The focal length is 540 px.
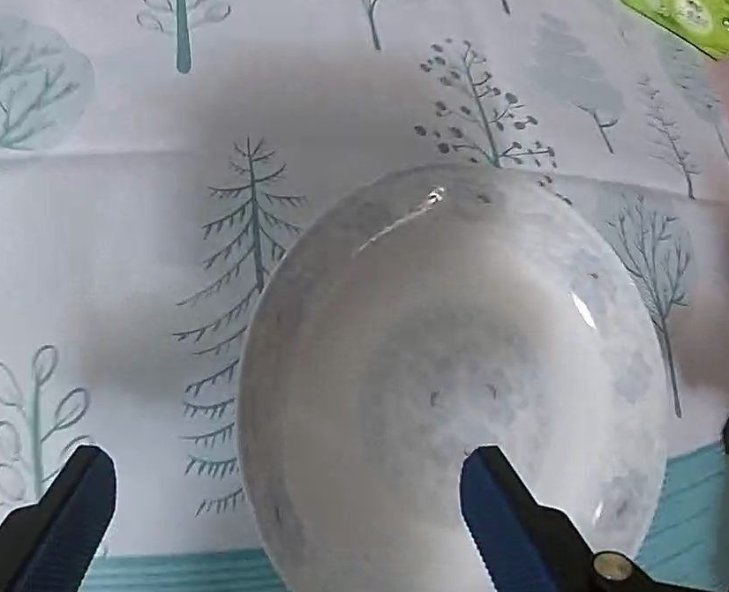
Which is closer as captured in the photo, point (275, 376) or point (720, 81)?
point (275, 376)

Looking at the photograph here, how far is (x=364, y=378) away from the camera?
0.619 ft

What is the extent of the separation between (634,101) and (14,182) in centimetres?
33.7

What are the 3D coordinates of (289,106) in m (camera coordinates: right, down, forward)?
(-0.029, -0.076, 0.208)

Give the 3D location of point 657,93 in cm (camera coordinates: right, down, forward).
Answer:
(20.6, -13.7, 31.6)

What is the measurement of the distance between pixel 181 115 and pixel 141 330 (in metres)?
0.085

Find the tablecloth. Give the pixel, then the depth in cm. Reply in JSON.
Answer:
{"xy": [111, 210], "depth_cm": 17.2}

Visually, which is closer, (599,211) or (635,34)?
(599,211)

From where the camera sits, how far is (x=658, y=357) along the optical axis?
204 millimetres

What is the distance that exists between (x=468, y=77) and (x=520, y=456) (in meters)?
0.175

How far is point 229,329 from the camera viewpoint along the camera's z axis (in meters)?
0.177

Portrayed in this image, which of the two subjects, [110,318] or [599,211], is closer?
[110,318]

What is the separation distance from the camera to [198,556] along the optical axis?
15.4 centimetres

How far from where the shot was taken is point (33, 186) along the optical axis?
163mm

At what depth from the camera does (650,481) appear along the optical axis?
192 millimetres

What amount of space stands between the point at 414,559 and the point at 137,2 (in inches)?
9.87

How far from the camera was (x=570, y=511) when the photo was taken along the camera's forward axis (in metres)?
0.199

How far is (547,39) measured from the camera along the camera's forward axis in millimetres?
284
